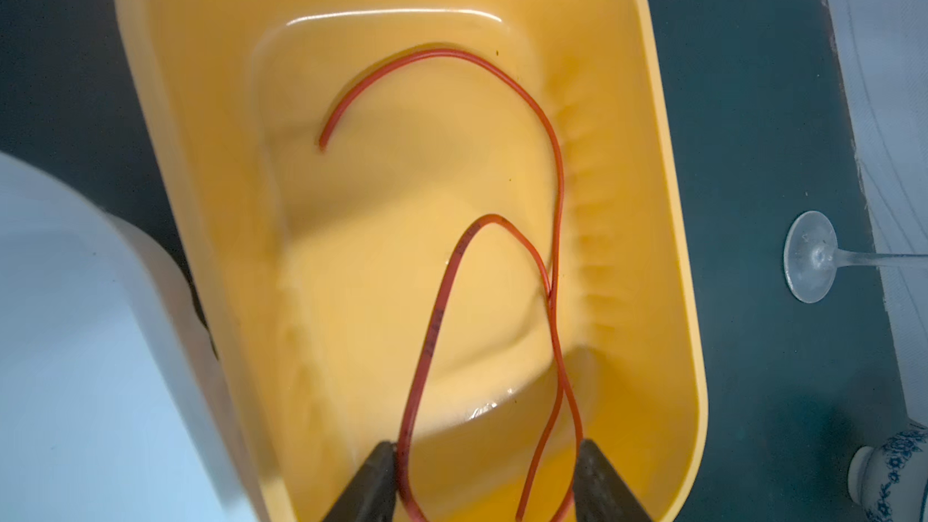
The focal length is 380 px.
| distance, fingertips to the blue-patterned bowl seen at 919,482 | 38 centimetres |
